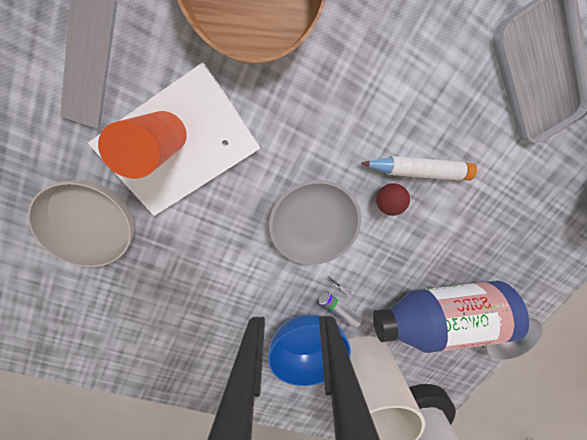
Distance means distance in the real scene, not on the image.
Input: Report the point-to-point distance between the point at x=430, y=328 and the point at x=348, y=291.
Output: 3.1 in
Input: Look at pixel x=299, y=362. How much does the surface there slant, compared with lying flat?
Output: 52°
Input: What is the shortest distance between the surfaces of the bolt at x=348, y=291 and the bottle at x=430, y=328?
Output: 1.1 in
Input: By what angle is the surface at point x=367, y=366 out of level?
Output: 90°
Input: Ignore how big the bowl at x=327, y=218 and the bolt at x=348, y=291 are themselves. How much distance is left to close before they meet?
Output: 1.0 in
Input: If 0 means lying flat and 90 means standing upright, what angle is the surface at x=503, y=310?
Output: 45°
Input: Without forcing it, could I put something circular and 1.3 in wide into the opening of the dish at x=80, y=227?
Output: yes
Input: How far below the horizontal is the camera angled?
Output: 65°
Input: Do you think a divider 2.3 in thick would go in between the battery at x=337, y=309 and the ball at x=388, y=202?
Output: yes
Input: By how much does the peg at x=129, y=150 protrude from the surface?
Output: 2.6 in
